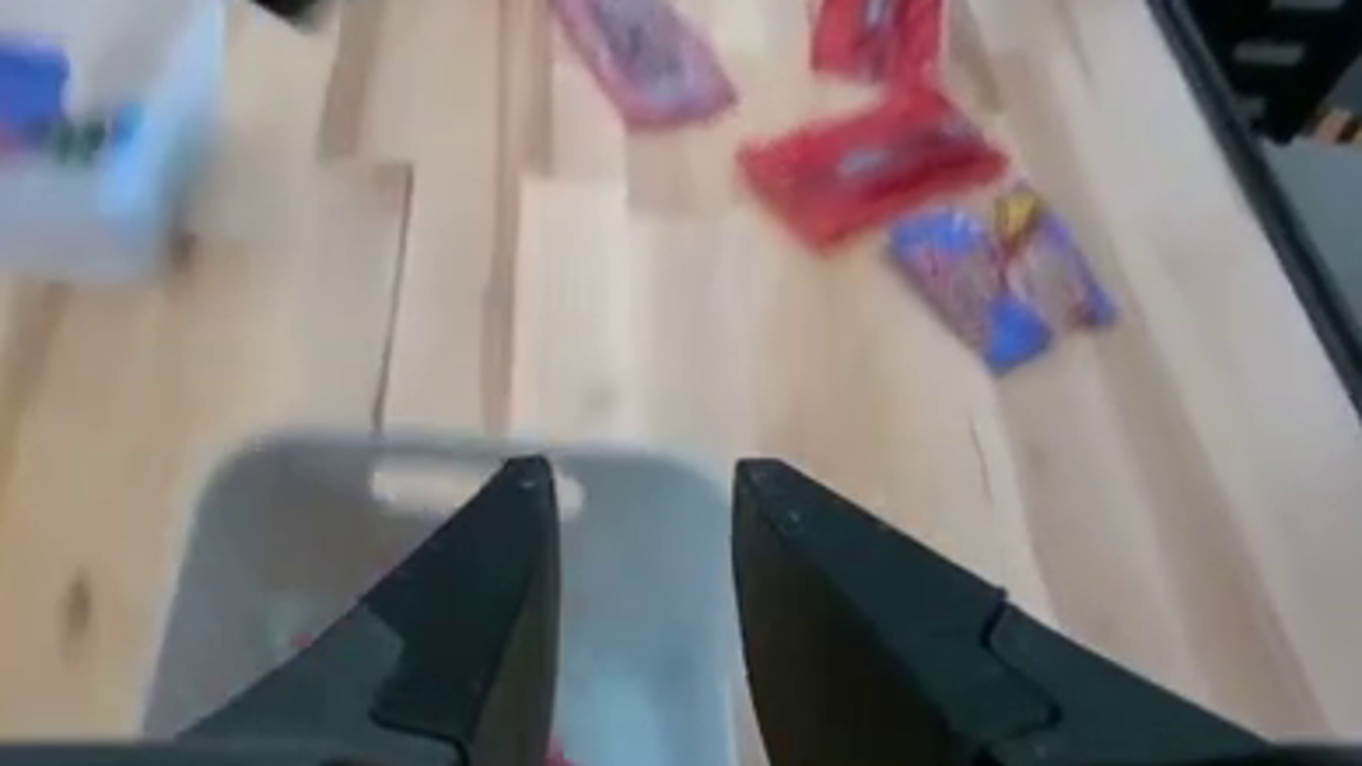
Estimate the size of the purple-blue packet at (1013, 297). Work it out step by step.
Real span ≈ 6.7 cm
Edges: (957, 209), (1045, 348)
Span in pixels = √((1045 - 957)² + (348 - 209)²) = 165 px
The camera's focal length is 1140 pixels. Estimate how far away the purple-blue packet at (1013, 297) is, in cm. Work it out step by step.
Distance = focal length · real span / span in pixels = 1140 · 6.7 / 165 = 46.3 cm
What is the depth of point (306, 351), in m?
0.408
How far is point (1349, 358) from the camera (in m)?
0.437
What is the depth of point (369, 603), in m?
0.075
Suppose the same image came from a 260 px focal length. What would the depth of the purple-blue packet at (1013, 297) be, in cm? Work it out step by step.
Distance = focal length · real span / span in pixels = 260 · 6.7 / 165 = 10.6 cm
